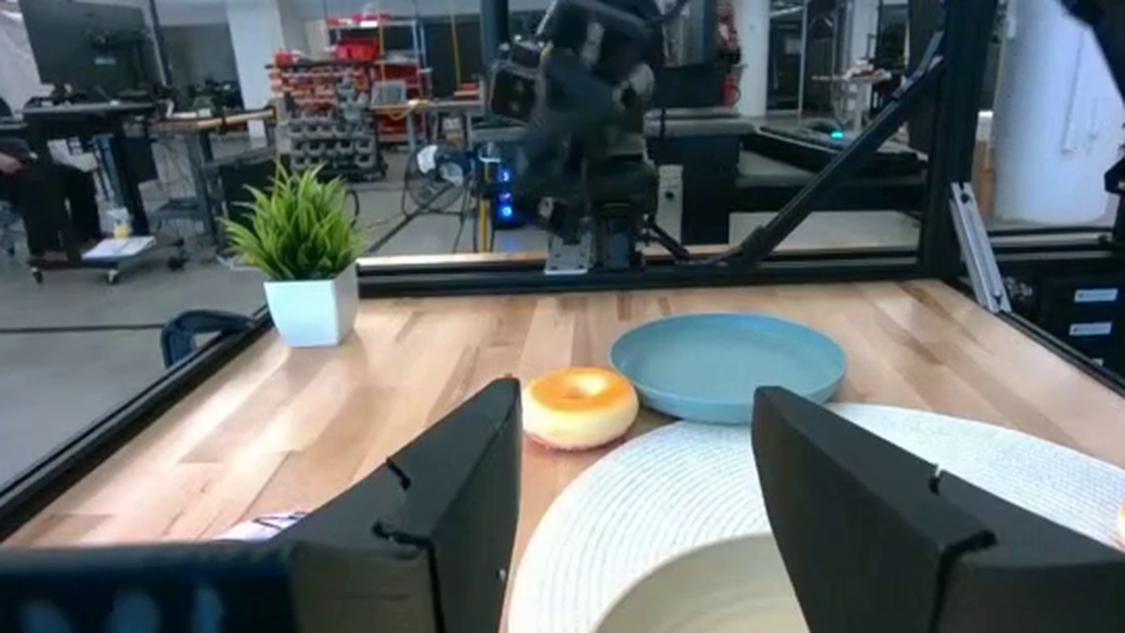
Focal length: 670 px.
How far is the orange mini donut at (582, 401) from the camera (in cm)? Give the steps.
Actual size ≈ 5.5 cm
Edges: (580, 368), (580, 449)
Apparent size = 449 − 368 = 81 px
Depth = focal length × actual size ÷ apparent size = 670 × 5.5 ÷ 81 = 45.5 cm
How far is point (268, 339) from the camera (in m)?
0.661
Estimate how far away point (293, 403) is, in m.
0.536
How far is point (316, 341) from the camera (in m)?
0.638
